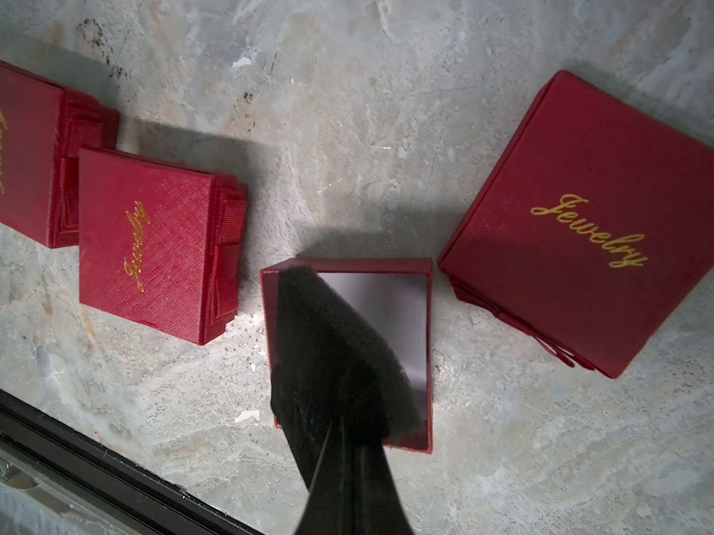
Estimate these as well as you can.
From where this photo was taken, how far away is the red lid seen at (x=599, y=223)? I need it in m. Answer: Approx. 0.121 m.
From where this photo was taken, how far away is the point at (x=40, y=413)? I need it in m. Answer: Approx. 0.254 m.
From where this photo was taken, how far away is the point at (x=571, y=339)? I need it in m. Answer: Approx. 0.129 m.
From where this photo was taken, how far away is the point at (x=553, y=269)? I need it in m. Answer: Approx. 0.127 m.
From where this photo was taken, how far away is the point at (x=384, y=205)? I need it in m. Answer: Approx. 0.158 m.
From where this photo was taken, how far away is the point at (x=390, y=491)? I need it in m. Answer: Approx. 0.068 m.
